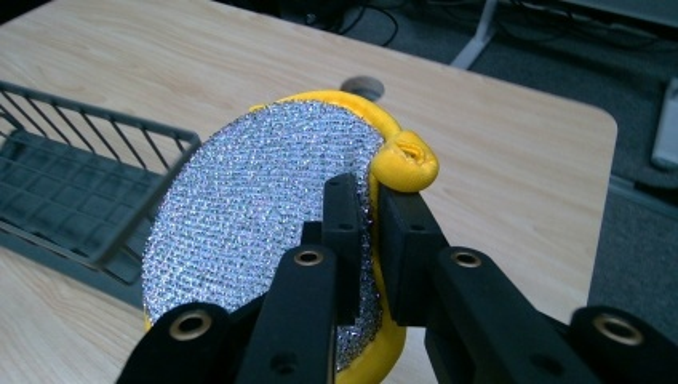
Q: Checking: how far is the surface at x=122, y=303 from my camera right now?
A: around 10.1 in
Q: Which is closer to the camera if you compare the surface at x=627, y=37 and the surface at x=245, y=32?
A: the surface at x=245, y=32
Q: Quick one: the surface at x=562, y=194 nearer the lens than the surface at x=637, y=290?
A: yes
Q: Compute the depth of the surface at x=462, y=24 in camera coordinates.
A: around 63.7 in
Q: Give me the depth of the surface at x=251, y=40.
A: around 18.2 in
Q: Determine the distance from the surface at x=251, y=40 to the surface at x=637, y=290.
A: around 42.6 in
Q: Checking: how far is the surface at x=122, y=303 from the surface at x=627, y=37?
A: around 80.8 in
